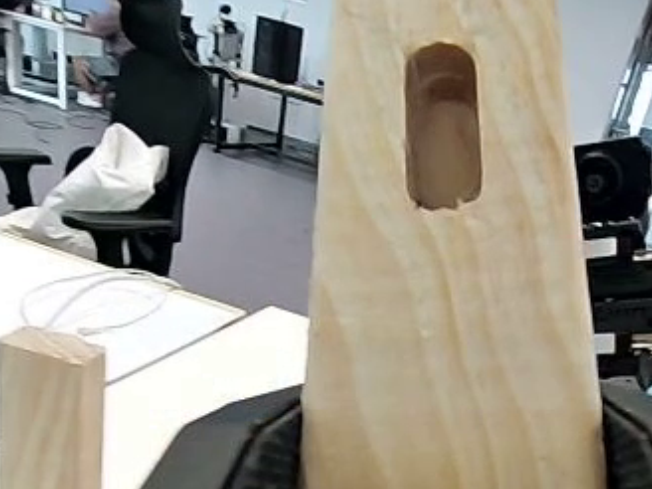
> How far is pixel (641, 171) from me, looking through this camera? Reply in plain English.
In camera coordinates, pixel (641, 171) has a depth of 214 millimeters.
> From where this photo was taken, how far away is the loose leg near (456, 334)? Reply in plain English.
In this image, the depth of the loose leg near (456, 334) is roughly 80 millimeters.
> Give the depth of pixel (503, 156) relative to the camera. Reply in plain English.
From the viewpoint of this photo, pixel (503, 156) is 90 millimeters away.
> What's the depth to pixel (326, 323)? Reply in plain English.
Along the camera's viewing axis, pixel (326, 323) is 85 millimeters out.
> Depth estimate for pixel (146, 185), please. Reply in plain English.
From the lens, pixel (146, 185) is about 1603 millimeters away.
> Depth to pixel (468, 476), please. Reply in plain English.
Pixel (468, 476) has a depth from the camera of 71 millimeters.
